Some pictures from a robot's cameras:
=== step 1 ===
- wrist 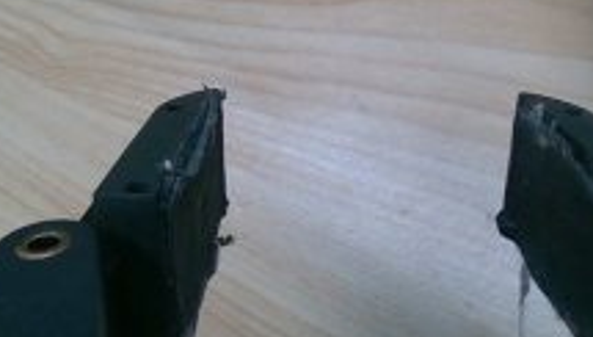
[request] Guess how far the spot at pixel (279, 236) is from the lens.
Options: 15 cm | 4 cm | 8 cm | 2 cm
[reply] 15 cm
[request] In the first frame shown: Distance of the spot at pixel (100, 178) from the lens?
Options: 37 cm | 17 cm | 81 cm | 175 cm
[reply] 17 cm
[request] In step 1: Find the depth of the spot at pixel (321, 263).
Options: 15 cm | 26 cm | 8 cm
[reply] 15 cm
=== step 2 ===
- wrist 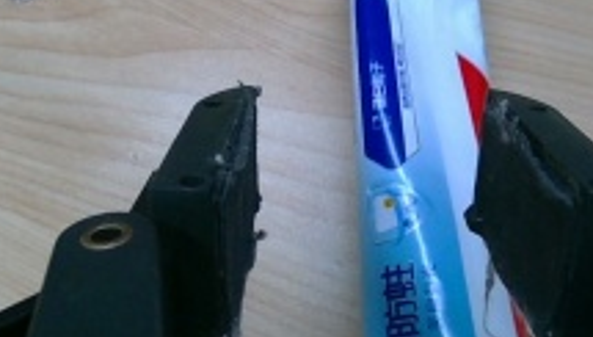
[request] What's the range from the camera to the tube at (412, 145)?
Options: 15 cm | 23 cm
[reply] 15 cm
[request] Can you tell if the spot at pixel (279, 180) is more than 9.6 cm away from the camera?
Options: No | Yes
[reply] Yes
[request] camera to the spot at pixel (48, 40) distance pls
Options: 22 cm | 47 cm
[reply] 22 cm
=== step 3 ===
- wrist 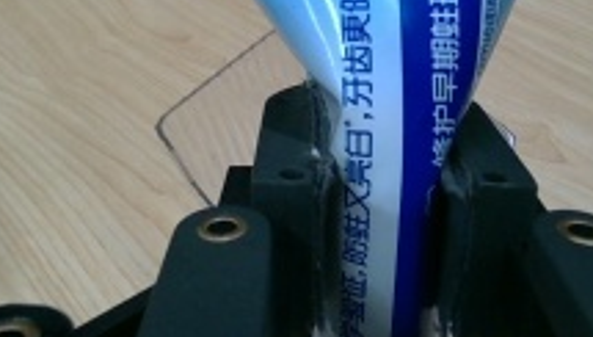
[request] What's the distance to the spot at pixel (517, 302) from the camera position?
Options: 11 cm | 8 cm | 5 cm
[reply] 8 cm
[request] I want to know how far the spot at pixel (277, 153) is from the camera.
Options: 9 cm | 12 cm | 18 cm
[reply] 9 cm
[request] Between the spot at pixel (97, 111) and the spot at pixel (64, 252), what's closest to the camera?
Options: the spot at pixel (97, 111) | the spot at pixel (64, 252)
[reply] the spot at pixel (64, 252)
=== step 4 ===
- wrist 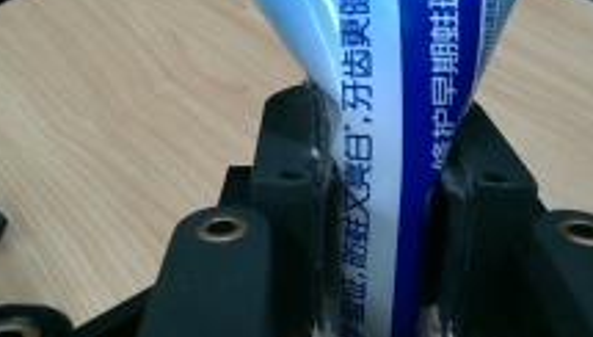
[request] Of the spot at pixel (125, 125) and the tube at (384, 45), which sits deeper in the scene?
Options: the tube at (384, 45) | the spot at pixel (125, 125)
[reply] the spot at pixel (125, 125)
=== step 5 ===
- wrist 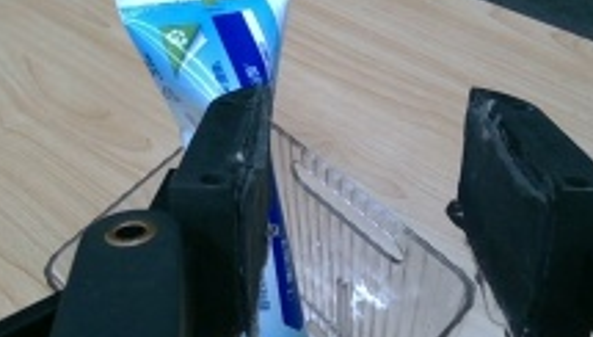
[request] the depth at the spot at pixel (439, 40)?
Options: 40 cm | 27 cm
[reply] 40 cm
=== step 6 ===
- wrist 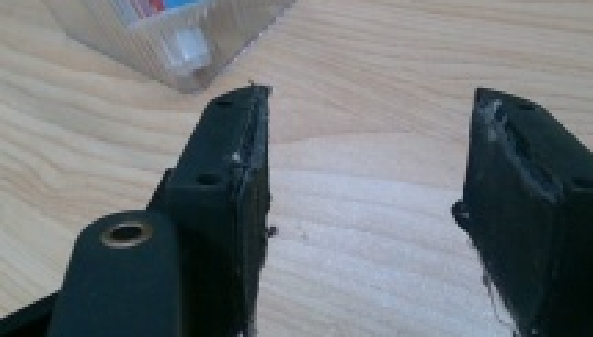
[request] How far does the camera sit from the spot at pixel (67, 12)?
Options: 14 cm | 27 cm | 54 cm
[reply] 27 cm
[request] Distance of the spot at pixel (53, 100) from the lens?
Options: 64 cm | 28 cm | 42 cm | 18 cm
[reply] 28 cm
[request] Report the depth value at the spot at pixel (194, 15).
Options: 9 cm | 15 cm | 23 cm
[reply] 23 cm
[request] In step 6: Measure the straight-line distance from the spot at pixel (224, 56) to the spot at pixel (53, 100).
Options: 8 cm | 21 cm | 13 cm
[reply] 8 cm
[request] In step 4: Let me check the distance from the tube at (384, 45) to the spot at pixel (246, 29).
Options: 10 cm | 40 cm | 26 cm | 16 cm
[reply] 40 cm
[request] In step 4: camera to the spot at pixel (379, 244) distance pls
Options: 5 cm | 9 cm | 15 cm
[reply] 9 cm
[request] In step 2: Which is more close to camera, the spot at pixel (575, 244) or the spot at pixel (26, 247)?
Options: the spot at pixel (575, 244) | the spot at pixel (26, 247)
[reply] the spot at pixel (575, 244)
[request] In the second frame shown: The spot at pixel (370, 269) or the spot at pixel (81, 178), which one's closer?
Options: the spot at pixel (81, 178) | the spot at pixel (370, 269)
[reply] the spot at pixel (370, 269)
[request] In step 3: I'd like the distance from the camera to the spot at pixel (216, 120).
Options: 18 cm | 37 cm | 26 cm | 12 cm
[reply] 26 cm
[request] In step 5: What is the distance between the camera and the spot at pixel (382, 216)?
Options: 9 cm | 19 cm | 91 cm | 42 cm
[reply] 19 cm
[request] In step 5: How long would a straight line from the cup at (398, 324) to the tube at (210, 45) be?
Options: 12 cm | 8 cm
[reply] 12 cm
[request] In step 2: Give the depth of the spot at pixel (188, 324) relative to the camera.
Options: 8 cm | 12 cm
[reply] 8 cm
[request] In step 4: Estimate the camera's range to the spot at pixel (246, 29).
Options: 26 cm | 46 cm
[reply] 46 cm
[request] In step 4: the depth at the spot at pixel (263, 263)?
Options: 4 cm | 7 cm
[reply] 7 cm
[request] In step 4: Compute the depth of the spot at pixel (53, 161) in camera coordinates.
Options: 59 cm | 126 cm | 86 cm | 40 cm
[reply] 40 cm
